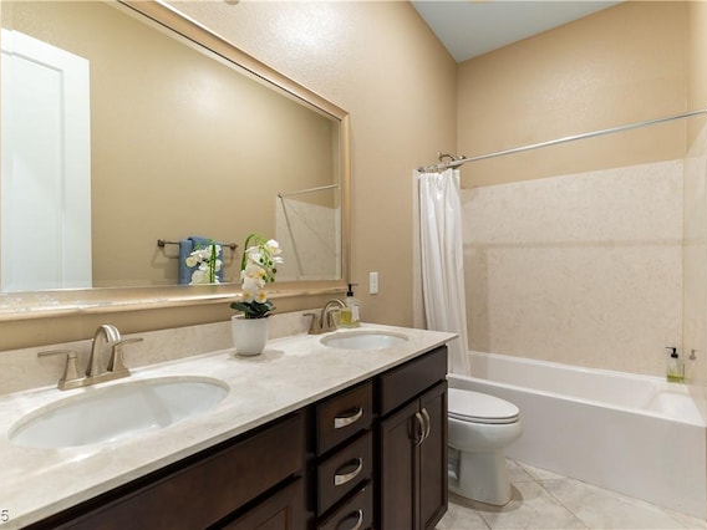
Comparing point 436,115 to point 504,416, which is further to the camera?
point 436,115

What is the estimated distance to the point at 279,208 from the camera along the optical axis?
148cm

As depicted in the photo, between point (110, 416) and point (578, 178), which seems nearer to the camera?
point (110, 416)

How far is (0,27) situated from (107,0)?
30 centimetres

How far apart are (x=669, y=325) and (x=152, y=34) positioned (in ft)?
9.99

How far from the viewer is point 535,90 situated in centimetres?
270

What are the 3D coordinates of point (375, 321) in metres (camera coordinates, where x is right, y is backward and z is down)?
(0.12, -2.00, 0.33)

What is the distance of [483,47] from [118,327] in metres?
3.18

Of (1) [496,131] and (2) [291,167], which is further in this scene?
(1) [496,131]

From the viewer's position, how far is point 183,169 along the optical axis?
3.70ft

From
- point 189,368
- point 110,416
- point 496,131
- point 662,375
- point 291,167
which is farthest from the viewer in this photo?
point 496,131

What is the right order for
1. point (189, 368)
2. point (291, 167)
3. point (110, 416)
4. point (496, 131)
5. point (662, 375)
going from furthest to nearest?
1. point (496, 131)
2. point (662, 375)
3. point (291, 167)
4. point (189, 368)
5. point (110, 416)

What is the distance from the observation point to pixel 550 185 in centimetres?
263

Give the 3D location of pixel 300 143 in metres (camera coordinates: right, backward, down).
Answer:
(-0.25, -1.59, -0.56)

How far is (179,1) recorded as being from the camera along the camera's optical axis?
1088 mm

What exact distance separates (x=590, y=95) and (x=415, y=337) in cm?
230

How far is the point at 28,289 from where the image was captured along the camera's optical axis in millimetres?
780

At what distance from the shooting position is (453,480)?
5.97 ft

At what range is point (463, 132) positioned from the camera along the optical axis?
3036mm

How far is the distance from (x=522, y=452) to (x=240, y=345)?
185 cm

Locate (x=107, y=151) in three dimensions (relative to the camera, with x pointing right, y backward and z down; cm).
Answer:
(-70, -95, -32)

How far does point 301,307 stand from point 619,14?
2.88 meters

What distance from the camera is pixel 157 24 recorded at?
1.04 metres
